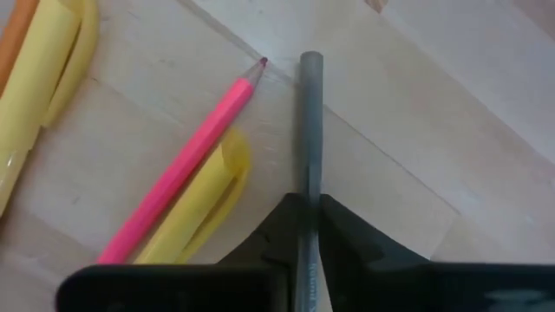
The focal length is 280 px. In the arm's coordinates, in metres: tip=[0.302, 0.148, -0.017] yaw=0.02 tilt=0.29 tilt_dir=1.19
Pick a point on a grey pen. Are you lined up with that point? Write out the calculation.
Grey pen: pixel (310, 130)
Where the gripper would land: (305, 205)
Gap right in the image ≈ 0.001 m
Gap up in the image ≈ 0.029 m
Image right, in the arm's axes = (cos(yaw), sin(yaw)) = (cos(0.02), sin(0.02)) = (1.000, 0.020)
Image up, in the arm's axes = (-sin(yaw), cos(yaw)) = (-0.020, 1.000)
Move = gap right * image right + gap up * image up = 0.001 * (1.000, 0.020) + 0.029 * (-0.020, 1.000) = (0.000, 0.029) m
New position = tip + move = (0.302, 0.148) + (0.000, 0.029) = (0.302, 0.177) m
Distance to move = sqrt(0.000^2 + 0.029^2) = 0.029 m
Lined up (within 0.02 m)? 0.029 >= 0.02, so no
